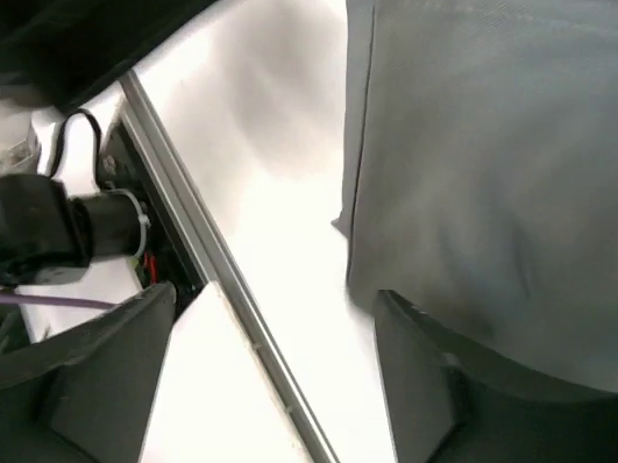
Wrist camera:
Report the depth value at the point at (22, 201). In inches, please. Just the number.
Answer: 13.0
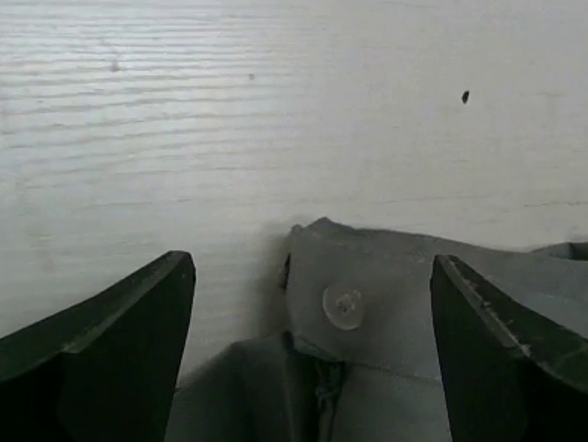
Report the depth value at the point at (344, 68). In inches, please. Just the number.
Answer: 8.0
